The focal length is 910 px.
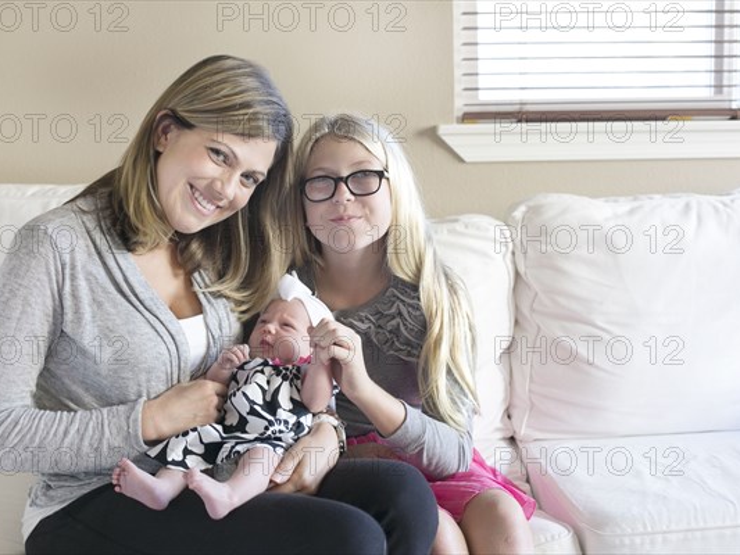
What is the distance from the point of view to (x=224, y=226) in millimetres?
1630

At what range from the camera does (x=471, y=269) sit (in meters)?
1.93

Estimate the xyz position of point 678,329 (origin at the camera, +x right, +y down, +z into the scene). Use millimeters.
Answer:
(649, 110, 1933)

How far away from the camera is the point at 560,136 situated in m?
2.27

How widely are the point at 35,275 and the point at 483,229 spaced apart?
39.4 inches

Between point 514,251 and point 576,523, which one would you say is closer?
point 576,523

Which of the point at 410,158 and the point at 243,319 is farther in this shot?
the point at 410,158

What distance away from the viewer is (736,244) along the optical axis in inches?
77.8

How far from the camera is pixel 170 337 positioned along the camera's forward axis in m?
1.42

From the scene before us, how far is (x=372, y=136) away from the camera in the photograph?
1.60m

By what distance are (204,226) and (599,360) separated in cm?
89

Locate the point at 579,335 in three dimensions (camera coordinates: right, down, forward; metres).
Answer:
(0.44, 0.12, 1.93)

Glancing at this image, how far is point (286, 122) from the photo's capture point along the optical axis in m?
1.52

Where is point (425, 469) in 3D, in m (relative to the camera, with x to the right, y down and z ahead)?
(0.09, 0.31, 1.49)

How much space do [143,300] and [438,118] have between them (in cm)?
107

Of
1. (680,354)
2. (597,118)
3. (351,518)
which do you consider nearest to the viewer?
(351,518)

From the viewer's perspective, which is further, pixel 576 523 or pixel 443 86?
pixel 443 86

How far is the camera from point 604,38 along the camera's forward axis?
2.35 m

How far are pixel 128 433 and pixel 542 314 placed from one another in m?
0.99

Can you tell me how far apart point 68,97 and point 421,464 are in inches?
50.6

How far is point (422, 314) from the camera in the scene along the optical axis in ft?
5.28

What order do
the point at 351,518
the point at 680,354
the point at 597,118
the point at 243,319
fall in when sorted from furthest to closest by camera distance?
1. the point at 597,118
2. the point at 680,354
3. the point at 243,319
4. the point at 351,518

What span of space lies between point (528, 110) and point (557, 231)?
19.4 inches
